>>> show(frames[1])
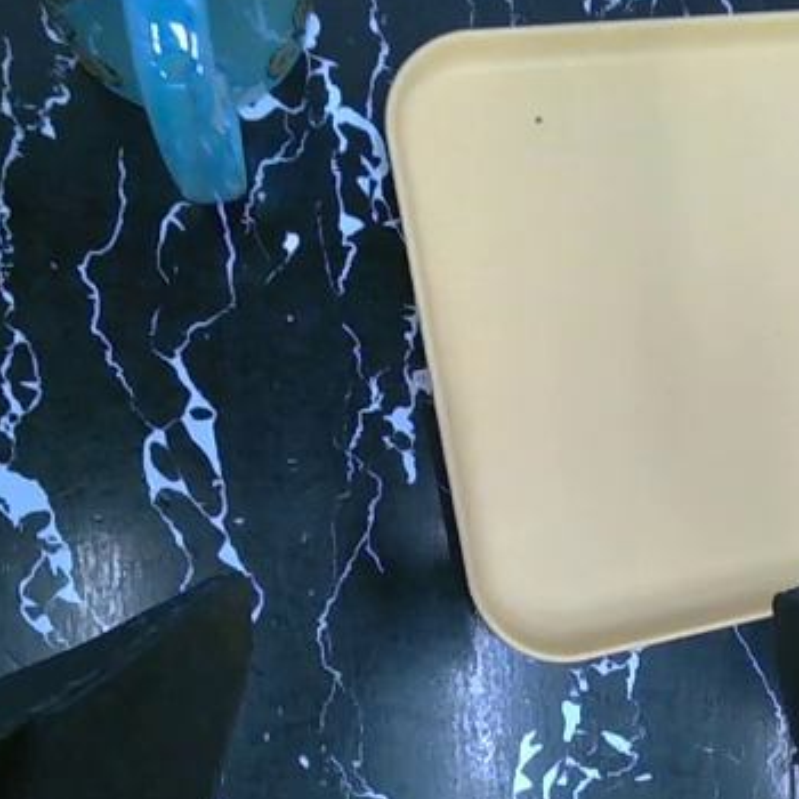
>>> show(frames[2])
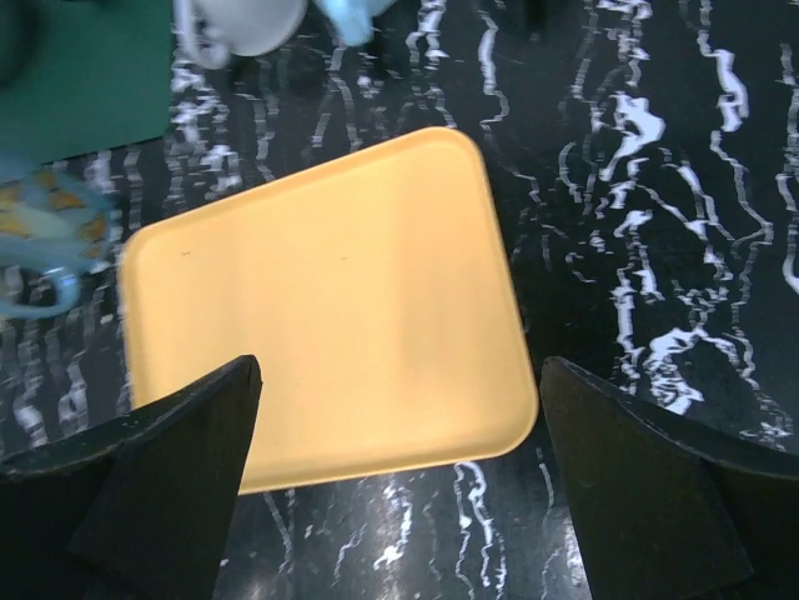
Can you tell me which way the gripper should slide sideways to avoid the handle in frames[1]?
right

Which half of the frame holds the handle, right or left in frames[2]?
left

